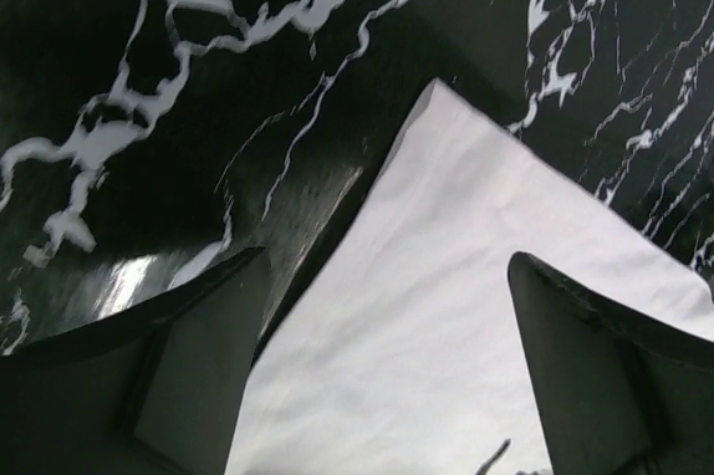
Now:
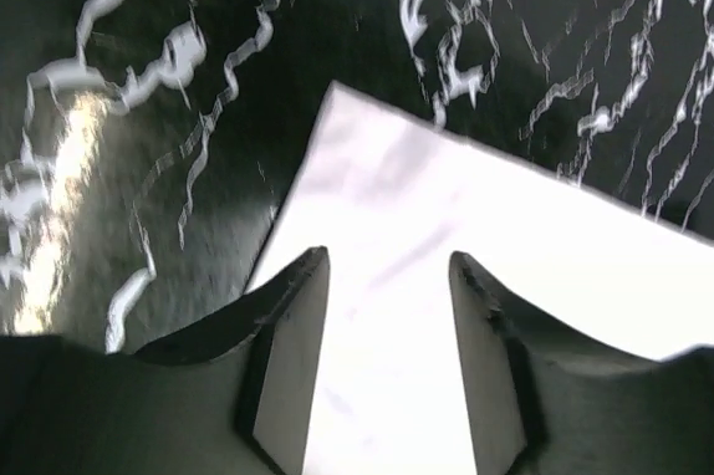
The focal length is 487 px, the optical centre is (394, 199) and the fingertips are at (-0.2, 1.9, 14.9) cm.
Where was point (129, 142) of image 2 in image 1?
[240, 89]
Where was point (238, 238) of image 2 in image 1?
[322, 218]
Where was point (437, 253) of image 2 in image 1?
[483, 262]
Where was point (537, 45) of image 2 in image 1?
[623, 56]
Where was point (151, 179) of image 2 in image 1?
[252, 135]
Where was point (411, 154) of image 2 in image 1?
[484, 161]
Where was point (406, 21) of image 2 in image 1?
[532, 7]
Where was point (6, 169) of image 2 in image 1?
[91, 103]
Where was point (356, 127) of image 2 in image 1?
[444, 126]
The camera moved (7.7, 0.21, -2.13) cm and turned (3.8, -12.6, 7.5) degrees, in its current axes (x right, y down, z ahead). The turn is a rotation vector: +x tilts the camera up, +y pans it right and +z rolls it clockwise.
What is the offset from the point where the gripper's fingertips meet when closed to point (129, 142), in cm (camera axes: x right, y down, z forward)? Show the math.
In image 1: (240, 89)
Lens distortion: small
Without the rotation = (240, 89) rotated by (-3.8, 12.6, -7.5) degrees = (343, 140)
Disparity in x = 343 − 129 = 214 px
Pixels from centre = 343 − 394 = -51 px
Depth = (focal length × move right − pixels from centre × move ahead) ÷ disparity = (487 × 7.7 − (-51) × (-2.13)) ÷ 214 = (3749.9 − 108.63) ÷ 214 = 3641.27 ÷ 214 = 17.0 cm
Right of the camera = (x − centre x) × depth ÷ focal length = (129 − 394) × 17.0 ÷ 487 = -9.3 cm
Down from the camera = (y − centre y) × depth ÷ focal length = (142 − 199) × 17.0 ÷ 487 = -2.0 cm
Offset = (right, down, depth) − fingertips = (-9.3, -2.0, 17.0) − (-0.2, 1.9, 14.9) = (-9.1, -3.9, 2.1) cm
Between the fingers? no
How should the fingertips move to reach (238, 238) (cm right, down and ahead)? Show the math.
In image 1: (322, 218)
Lens distortion: small
Without the rotation = (322, 218) rotated by (-3.8, 12.6, -7.5) degrees = (435, 252)
Disparity in x = 435 − 238 = 197 px
Pixels from centre = 435 − 394 = 41 px
Depth = (focal length × move right − pixels from centre × move ahead) ÷ disparity = (487 × 7.7 − 41 × (-2.13)) ÷ 197 = (3749.9 − (-87.33)) ÷ 197 = 3837.23 ÷ 197 = 19.5 cm
Right of the camera = (x − centre x) × depth ÷ focal length = (238 − 394) × 19.5 ÷ 487 = -6.2 cm
Down from the camera = (y − centre y) × depth ÷ focal length = (238 − 199) × 19.5 ÷ 487 = 1.6 cm
Offset = (right, down, depth) − fingertips = (-6.2, 1.6, 19.5) − (-0.2, 1.9, 14.9) = (-6.0, -0.3, 4.6) cm
Between the fingers? no
